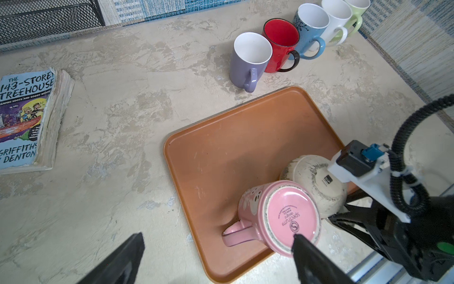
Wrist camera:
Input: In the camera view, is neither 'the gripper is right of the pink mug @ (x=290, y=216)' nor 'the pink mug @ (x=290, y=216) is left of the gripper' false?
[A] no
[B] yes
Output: [A] no
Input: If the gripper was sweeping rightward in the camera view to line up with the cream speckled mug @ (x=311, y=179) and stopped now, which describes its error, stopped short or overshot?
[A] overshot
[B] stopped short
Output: [B] stopped short
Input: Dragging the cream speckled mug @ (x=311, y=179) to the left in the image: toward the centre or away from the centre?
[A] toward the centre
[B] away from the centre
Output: [A] toward the centre
